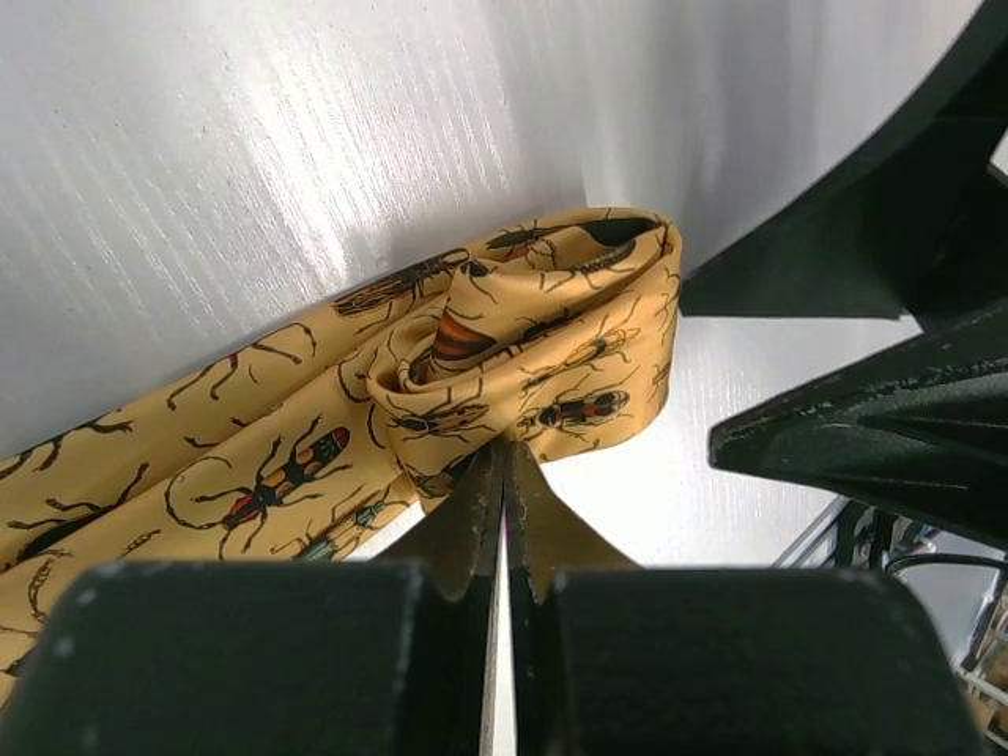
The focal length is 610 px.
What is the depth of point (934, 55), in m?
0.264
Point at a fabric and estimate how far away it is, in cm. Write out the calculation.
Position in the image: (529, 331)
Edge pixels: (285, 326), (371, 534)
Size in the image = sqrt((371 - 285)^2 + (534 - 326)^2) = 225 px
True size ≈ 5.0 cm
Distance from the camera = focal length * true size / size in the image = 610 * 5.0 / 225 = 13.6 cm
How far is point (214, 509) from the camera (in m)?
0.113
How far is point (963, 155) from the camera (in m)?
0.146
